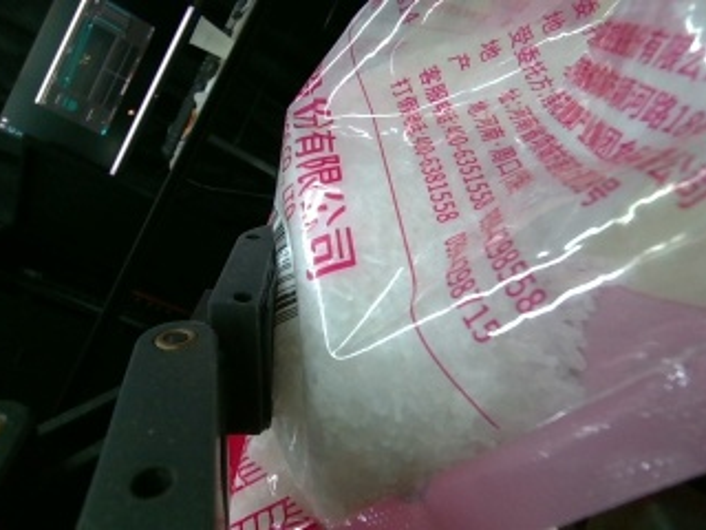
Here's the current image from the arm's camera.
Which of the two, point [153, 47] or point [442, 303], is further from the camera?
point [153, 47]
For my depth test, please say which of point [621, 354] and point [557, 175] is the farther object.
point [557, 175]
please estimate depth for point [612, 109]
approximately 88 millimeters
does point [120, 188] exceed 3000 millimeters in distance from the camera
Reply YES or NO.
NO
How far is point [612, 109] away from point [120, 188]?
approximately 1642 millimeters
